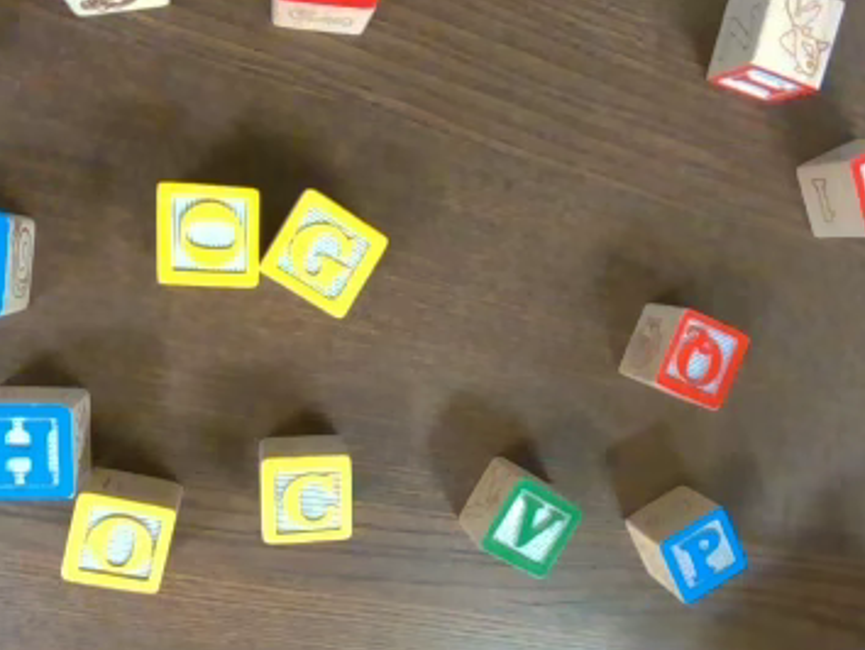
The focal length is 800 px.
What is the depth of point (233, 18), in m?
0.26
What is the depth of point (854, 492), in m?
0.36
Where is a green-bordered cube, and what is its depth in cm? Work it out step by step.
Pixel: (516, 516)
Opposite edges: (475, 491), (564, 548)
Size in the image = √((564 − 475)² + (548 − 491)²) = 106 px
Actual size ≈ 3.9 cm
Depth = focal length × actual size / size in the image = 800 × 3.9 / 106 = 29.4 cm
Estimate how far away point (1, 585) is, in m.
0.28
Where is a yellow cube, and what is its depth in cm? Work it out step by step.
Pixel: (328, 250)
Opposite edges: (281, 228), (367, 279)
Size in the image = √((367 − 281)² + (279 − 228)²) = 100 px
Actual size ≈ 3.1 cm
Depth = focal length × actual size / size in the image = 800 × 3.1 / 100 = 24.8 cm
